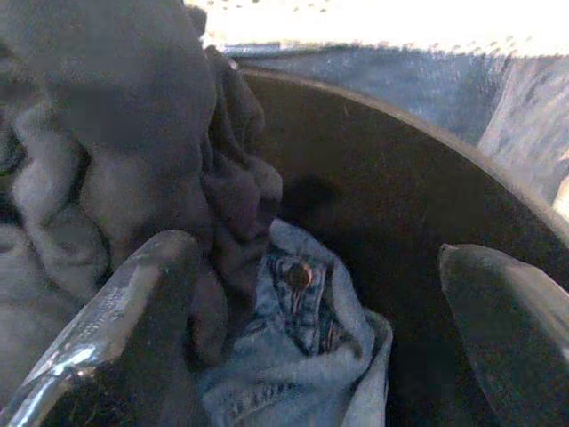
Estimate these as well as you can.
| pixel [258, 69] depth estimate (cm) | 21.3 |
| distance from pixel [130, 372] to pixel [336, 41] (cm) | 21.2 |
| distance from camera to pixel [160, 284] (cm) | 7.1 |
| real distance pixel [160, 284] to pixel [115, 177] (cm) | 6.1 |
